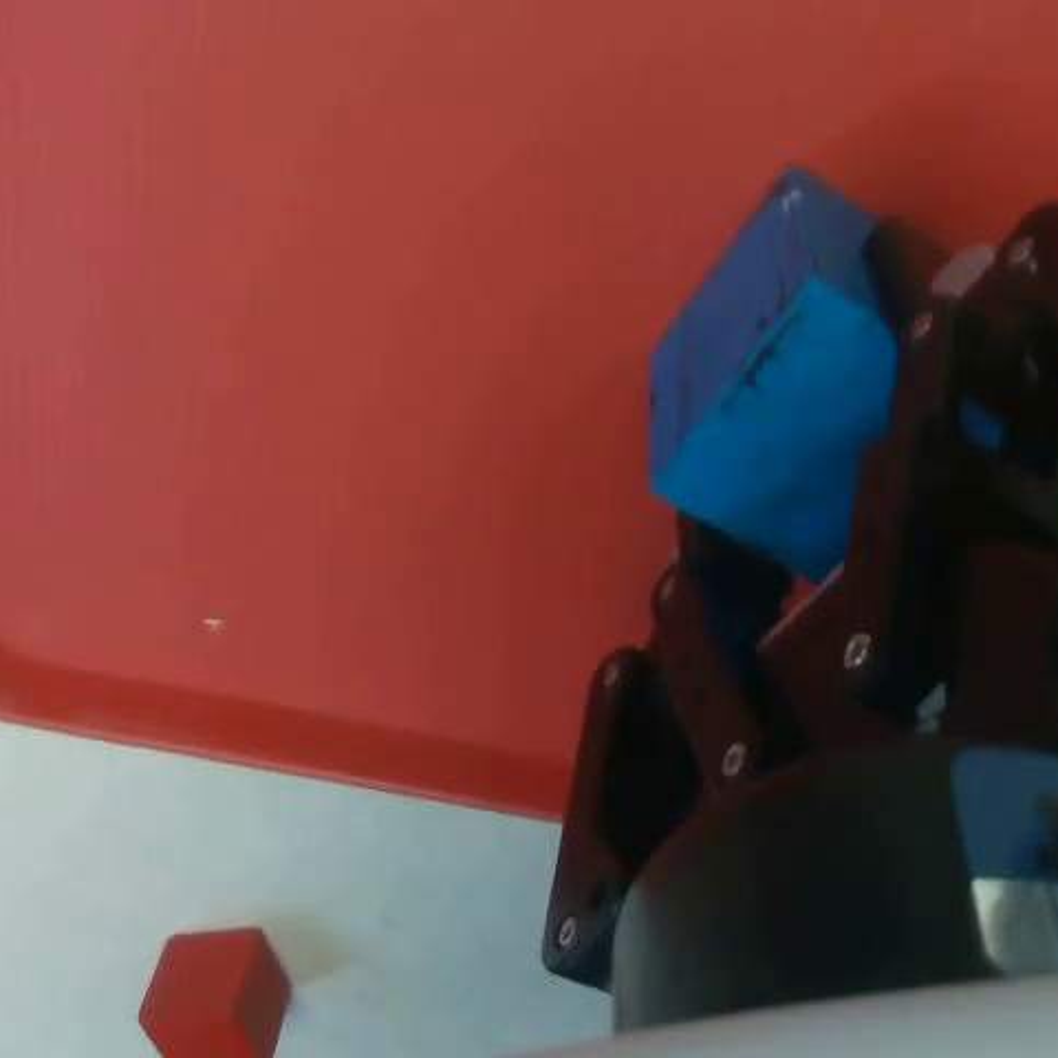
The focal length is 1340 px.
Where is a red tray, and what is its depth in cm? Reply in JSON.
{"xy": [307, 285], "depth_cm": 26.6}
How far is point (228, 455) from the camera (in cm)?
29.1
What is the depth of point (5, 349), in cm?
27.7
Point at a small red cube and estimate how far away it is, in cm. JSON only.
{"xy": [219, 992], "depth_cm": 37.5}
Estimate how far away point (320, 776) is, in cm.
33.7
